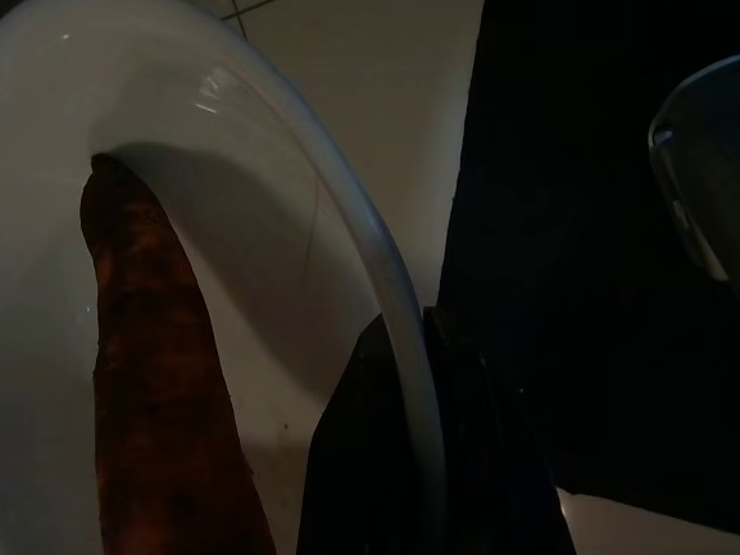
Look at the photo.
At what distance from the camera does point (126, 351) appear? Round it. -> Roughly 11 cm from the viewpoint.
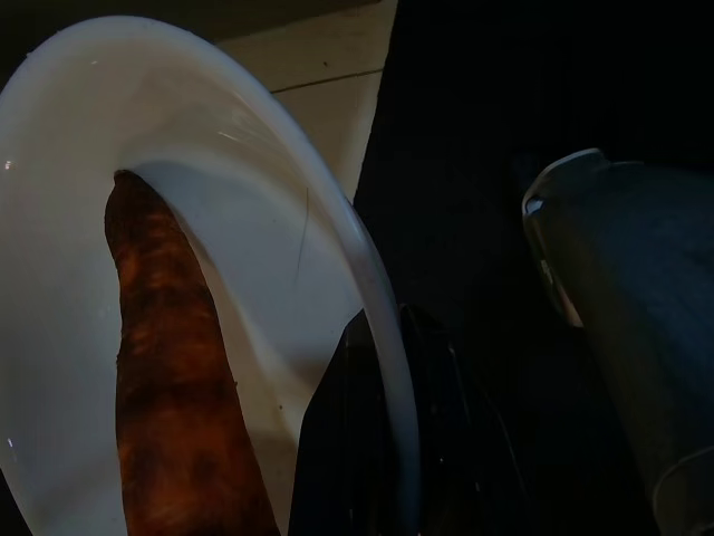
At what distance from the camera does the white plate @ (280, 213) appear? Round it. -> Roughly 12 cm from the viewpoint.
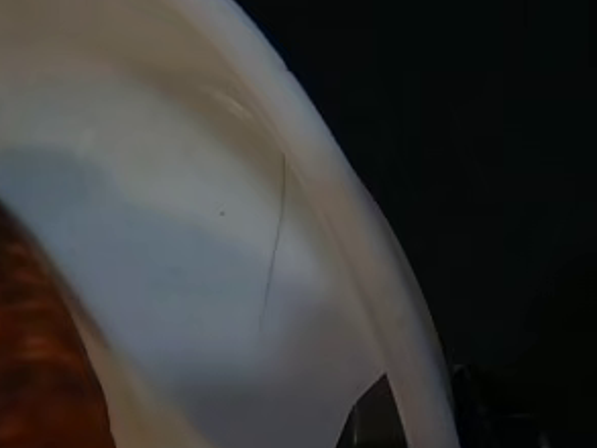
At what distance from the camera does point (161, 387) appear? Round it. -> Roughly 13 cm from the viewpoint.
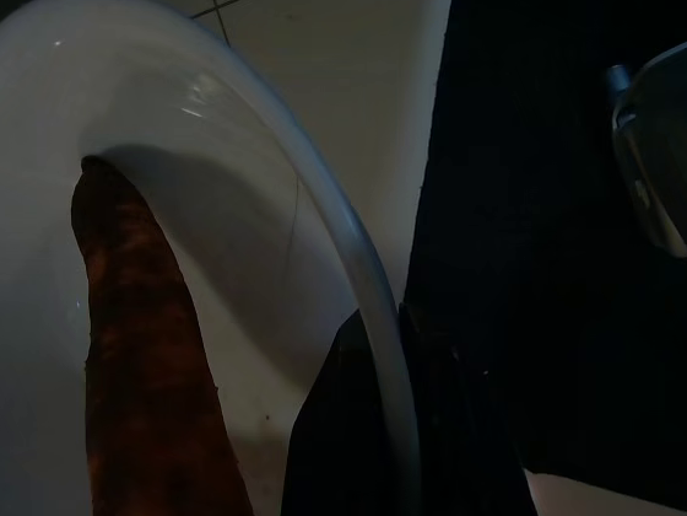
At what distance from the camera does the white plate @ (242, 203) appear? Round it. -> Roughly 13 cm from the viewpoint.
